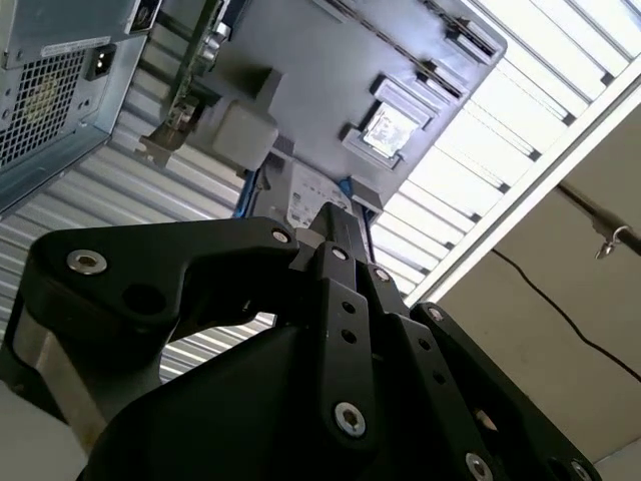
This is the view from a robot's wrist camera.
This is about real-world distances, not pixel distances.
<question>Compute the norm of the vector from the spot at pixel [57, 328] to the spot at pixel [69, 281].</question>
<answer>0.009 m</answer>
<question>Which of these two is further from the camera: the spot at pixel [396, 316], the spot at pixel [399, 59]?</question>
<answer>the spot at pixel [399, 59]</answer>
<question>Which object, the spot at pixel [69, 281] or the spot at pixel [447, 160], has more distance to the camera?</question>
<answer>the spot at pixel [447, 160]</answer>
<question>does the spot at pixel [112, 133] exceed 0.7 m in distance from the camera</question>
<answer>no</answer>
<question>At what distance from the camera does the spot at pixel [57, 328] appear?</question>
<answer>0.066 m</answer>
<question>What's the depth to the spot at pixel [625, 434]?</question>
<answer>1.989 m</answer>
